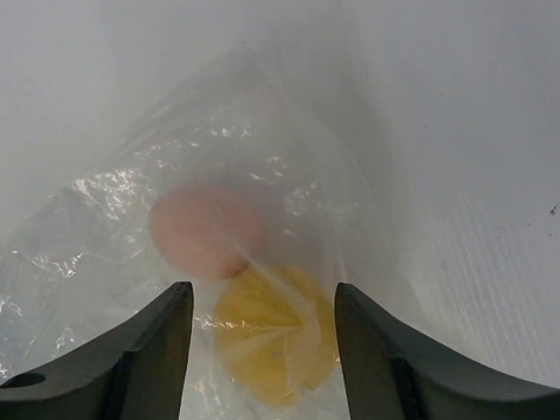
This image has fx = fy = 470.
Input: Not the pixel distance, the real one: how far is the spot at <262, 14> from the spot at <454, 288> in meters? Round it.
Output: ~0.18 m
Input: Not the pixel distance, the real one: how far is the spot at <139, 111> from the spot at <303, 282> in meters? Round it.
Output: ~0.13 m
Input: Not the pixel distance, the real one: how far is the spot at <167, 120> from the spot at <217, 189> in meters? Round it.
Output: ~0.05 m
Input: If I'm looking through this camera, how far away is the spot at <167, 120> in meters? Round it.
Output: ~0.26 m
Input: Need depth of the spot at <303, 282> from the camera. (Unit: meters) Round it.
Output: ~0.22 m
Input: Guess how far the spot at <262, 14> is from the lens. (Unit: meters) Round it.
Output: ~0.25 m
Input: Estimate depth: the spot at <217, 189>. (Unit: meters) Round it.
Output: ~0.25 m
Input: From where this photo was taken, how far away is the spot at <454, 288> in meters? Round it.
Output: ~0.24 m
